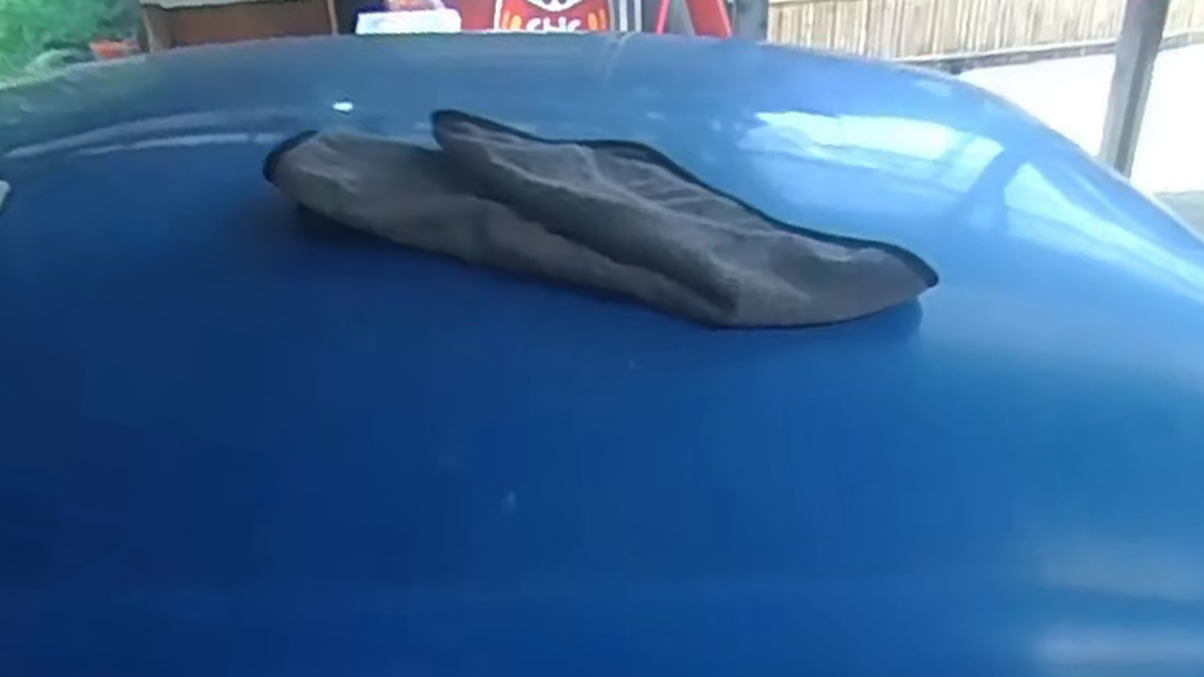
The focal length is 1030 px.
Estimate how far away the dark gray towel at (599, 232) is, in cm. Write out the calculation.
Opposite edges: (298, 139), (911, 300)
Physical span ≈ 36.1 cm
Span in the image = √((911 − 298)² + (300 − 139)²) = 634 px
Distance = focal length × physical span / span in the image = 1030 × 36.1 / 634 = 58.6 cm
